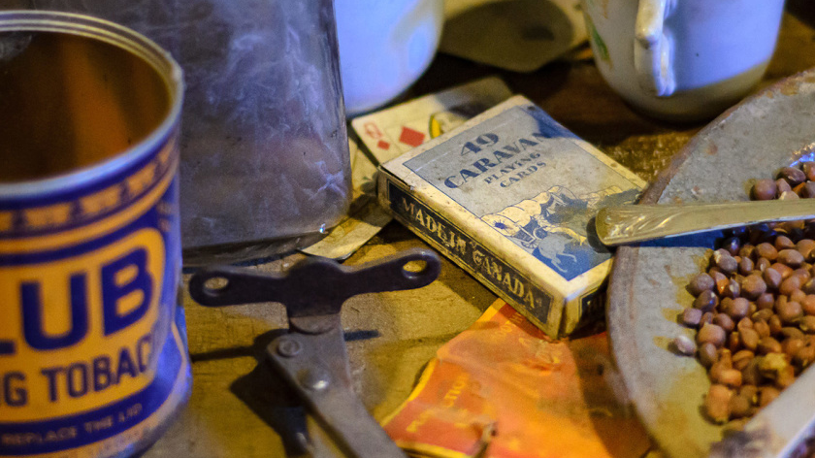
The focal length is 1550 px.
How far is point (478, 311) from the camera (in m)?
0.522
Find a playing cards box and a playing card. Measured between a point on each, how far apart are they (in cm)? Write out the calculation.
Playing cards box: at (514, 208), depth ≈ 52.5 cm
Playing card: at (426, 117), depth ≈ 59.3 cm
Gap in the image plane ≈ 4.7 cm
Depth gap = 59.3 − 52.5 = 6.8 cm
Distance = √(gap in the image plane² + depth gap²) = √(4.7² + 6.8²) = 8.3 cm
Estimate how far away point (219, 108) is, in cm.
50.4
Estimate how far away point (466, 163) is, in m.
0.543
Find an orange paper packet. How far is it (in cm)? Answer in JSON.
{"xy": [524, 416], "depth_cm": 48.1}
